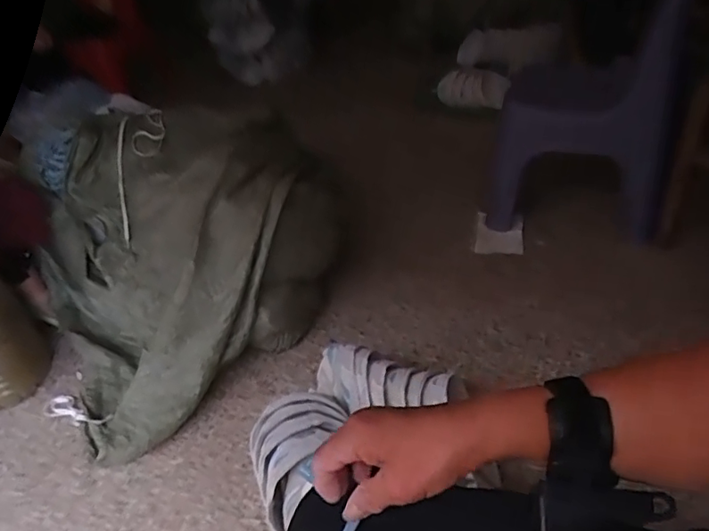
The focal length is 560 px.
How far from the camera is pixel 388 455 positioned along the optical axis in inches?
13.97

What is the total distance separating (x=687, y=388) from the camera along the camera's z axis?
327 millimetres

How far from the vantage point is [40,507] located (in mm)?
958

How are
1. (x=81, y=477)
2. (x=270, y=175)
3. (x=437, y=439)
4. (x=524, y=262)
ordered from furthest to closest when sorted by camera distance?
(x=524, y=262) → (x=270, y=175) → (x=81, y=477) → (x=437, y=439)

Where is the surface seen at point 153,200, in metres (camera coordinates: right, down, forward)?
(-0.420, -0.135, 1.170)

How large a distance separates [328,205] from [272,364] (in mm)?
385

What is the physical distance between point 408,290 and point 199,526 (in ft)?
2.208

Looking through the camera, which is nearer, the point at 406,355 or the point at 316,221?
the point at 406,355

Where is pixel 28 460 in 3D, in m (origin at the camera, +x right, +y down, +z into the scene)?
(-0.608, 0.363, 1.041)

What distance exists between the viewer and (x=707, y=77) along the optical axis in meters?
0.946

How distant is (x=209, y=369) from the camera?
106.7 centimetres

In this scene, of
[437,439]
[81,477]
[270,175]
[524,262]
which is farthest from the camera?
[524,262]

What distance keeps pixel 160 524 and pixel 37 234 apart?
2.268 feet

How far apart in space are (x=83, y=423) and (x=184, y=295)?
0.315 m

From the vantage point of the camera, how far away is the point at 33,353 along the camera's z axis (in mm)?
1209

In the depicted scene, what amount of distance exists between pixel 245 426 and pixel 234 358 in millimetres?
138

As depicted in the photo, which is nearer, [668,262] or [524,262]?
[668,262]

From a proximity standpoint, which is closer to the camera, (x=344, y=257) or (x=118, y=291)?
(x=118, y=291)

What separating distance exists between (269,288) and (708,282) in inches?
35.64

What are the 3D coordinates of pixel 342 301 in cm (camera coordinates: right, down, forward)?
(-2.6, 8.2, 127.3)

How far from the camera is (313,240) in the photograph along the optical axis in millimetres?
1237

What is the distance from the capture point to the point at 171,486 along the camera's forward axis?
966 millimetres

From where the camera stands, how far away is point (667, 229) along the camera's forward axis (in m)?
1.129
